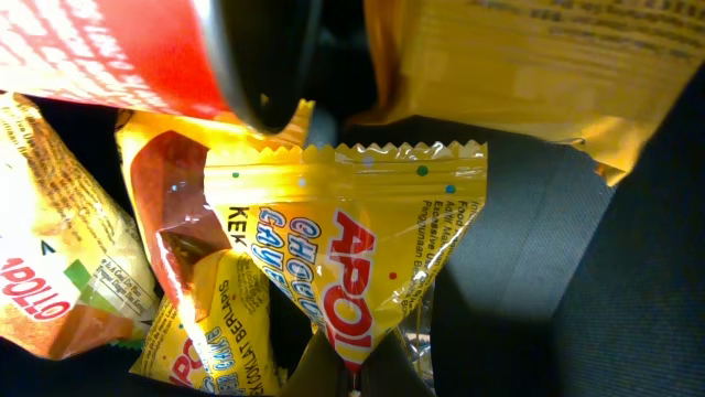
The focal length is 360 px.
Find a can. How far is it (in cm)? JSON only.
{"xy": [199, 58], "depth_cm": 3.5}
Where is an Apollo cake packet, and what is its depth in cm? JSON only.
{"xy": [79, 301], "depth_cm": 10.3}
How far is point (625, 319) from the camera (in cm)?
9.3
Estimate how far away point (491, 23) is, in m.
0.063
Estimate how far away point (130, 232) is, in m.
0.117
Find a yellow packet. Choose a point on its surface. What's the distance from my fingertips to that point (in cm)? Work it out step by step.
Where the fingertips would meet: pixel (348, 328), depth ≈ 9.5 cm
Yellow packet: pixel (346, 216), depth ≈ 7.0 cm
Forward = object depth - fingertip depth = 7.0 - 9.5 = -2.5 cm
Right of the fingertips ≈ 0.0 cm
Down from the fingertips ≈ -3.1 cm
Straight-line distance = √(forward² + right² + down²) = √((-2.5)² + 0.0² + (-3.1)²) = 4.0 cm
